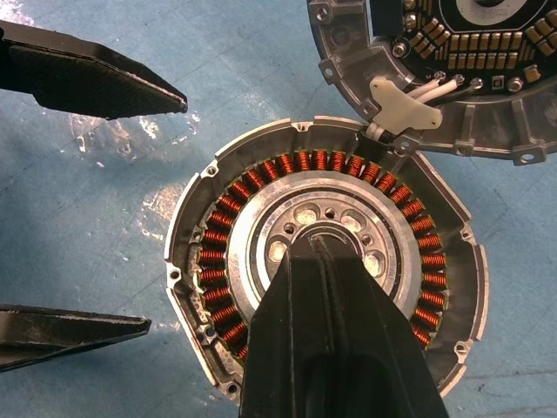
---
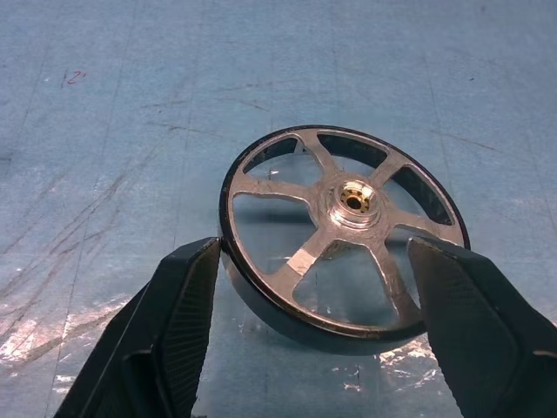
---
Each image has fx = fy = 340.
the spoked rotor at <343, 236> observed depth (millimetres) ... 111
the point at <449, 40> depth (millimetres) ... 211
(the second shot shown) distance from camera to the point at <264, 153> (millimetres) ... 131
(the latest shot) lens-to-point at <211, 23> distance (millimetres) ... 202
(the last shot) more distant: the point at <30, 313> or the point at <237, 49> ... point at <237, 49>
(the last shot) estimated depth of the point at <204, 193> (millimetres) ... 156
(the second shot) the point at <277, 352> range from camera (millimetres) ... 130
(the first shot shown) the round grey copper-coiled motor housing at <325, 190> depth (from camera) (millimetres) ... 119
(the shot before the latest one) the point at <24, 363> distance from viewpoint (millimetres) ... 86
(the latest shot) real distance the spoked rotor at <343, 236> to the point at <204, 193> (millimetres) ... 72
